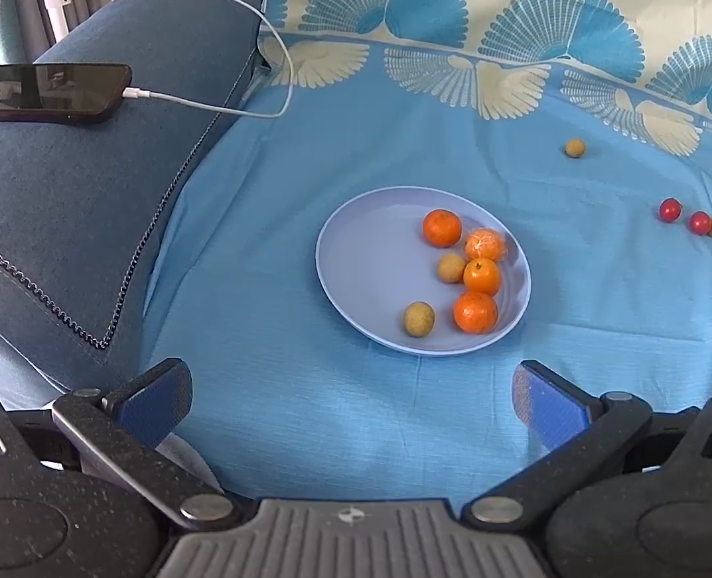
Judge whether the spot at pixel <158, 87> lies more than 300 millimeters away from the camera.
yes
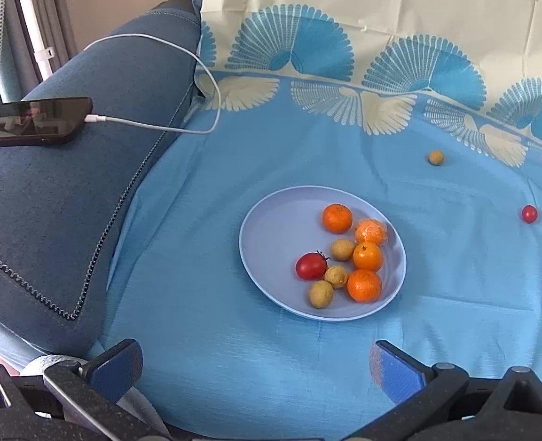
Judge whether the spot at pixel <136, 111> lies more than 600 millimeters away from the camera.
no
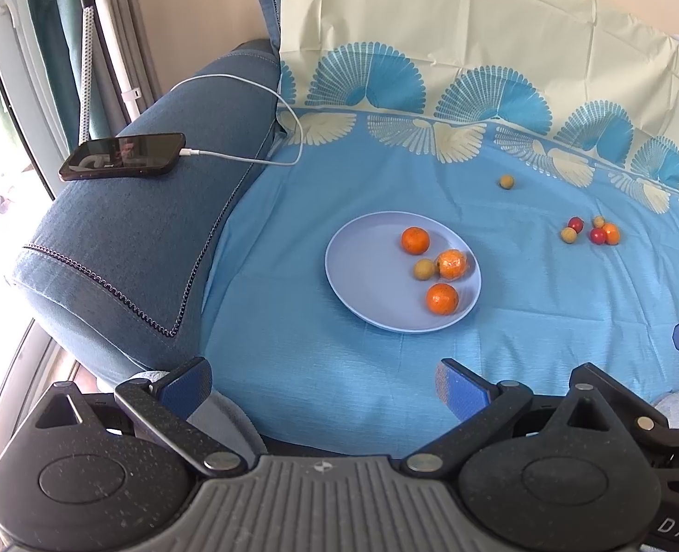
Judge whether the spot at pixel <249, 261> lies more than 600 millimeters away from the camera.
no
